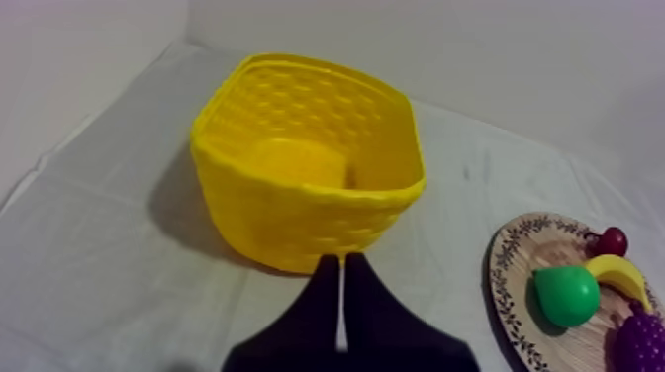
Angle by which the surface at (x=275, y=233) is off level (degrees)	83°
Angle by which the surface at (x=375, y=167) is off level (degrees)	77°
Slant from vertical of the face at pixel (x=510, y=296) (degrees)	84°
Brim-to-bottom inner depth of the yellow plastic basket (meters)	0.111 m
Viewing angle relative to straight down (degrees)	51°
